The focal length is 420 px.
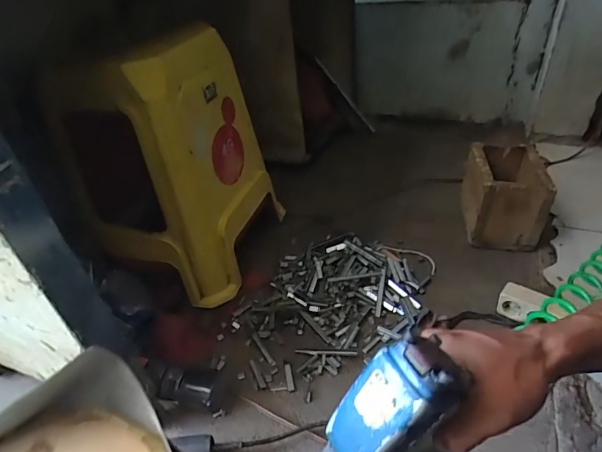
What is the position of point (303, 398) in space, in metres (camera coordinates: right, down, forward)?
(0.004, 0.287, 0.692)

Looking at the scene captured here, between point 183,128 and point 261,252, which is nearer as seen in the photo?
point 183,128

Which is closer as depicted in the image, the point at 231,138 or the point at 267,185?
the point at 231,138

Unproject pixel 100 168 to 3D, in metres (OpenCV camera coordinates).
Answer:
(-0.354, -0.102, 0.736)

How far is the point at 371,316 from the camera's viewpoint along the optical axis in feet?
2.641

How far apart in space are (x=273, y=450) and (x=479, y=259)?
631mm

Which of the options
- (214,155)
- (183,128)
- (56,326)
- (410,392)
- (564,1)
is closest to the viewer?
(410,392)

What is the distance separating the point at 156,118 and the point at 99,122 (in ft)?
0.346

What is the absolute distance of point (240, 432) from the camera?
0.655 metres

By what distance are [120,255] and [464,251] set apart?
0.759m

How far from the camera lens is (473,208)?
977mm

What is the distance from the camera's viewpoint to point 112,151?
711 millimetres

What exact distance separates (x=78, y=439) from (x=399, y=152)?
4.157 feet

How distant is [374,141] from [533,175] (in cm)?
55.6

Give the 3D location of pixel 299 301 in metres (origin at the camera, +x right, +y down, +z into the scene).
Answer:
(-0.004, 0.149, 0.819)

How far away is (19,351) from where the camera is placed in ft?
2.113

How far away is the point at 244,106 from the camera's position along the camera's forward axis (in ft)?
2.793

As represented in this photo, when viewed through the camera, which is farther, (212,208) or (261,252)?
(261,252)

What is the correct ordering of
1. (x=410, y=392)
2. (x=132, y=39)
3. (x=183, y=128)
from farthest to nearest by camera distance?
(x=132, y=39) > (x=183, y=128) > (x=410, y=392)

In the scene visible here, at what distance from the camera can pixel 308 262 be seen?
35.81 inches

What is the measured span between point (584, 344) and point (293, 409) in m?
0.481

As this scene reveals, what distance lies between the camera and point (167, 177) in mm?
708

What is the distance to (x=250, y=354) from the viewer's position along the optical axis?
2.497 ft
